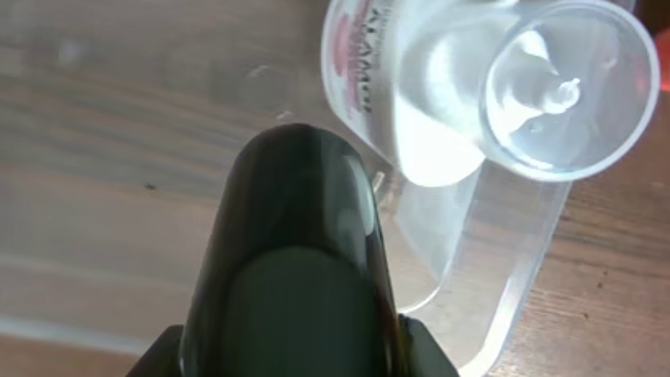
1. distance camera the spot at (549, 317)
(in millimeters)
283 millimeters
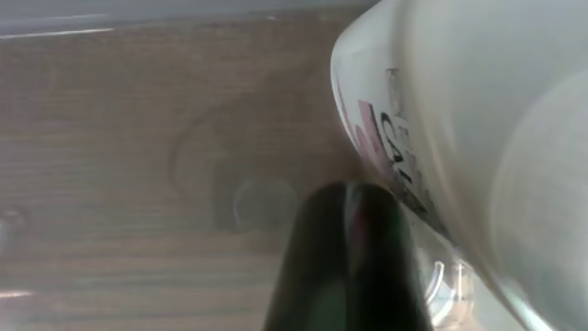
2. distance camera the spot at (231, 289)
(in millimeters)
155 millimeters
